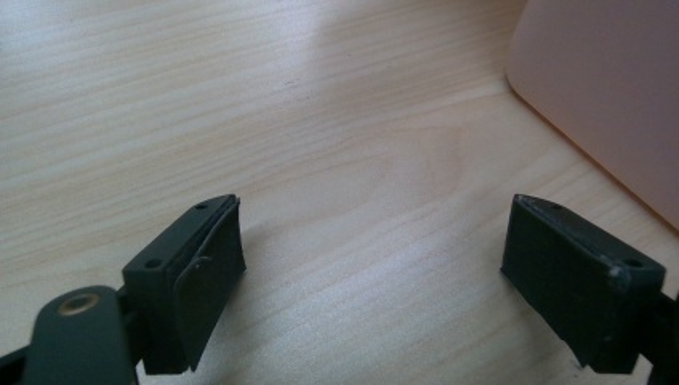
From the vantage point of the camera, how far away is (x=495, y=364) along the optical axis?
9.2cm

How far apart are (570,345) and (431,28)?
0.137m

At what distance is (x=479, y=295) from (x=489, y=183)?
0.039 m

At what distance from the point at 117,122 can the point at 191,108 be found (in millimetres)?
27

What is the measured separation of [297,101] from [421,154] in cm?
5.2

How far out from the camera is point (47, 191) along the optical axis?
0.377 ft

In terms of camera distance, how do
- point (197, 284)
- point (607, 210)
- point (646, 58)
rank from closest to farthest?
point (197, 284), point (646, 58), point (607, 210)

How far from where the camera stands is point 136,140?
0.412 feet

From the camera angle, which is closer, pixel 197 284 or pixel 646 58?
pixel 197 284

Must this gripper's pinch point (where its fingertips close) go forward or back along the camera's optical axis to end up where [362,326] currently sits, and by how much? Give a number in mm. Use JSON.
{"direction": "back", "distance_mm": 17}

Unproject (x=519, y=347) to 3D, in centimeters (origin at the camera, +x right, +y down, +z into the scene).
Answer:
(4.9, 4.2, 9.4)

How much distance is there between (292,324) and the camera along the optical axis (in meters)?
0.096

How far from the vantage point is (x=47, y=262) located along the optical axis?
10.4 cm

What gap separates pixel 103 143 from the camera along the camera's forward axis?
0.408ft

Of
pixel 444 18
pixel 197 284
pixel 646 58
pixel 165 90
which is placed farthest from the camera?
pixel 444 18

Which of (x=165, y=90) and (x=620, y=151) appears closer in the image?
(x=620, y=151)

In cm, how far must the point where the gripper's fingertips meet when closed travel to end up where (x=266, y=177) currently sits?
3.7

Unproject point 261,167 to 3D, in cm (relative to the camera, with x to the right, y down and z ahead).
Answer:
(-2.7, -0.9, 12.0)

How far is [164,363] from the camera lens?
0.208 feet

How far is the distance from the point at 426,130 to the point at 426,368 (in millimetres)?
79

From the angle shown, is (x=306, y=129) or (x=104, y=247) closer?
(x=104, y=247)

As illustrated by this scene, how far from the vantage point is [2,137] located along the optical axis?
125mm

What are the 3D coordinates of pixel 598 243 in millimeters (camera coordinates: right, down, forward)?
(50, 10, 66)

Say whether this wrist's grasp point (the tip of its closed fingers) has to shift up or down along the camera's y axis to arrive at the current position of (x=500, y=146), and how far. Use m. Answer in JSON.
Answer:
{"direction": "up", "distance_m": 0.024}

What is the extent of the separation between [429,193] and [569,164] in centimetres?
5.3

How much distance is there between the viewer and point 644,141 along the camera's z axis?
0.339 feet

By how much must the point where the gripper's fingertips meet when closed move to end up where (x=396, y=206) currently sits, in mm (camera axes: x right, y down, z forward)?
(9, -3, 1)
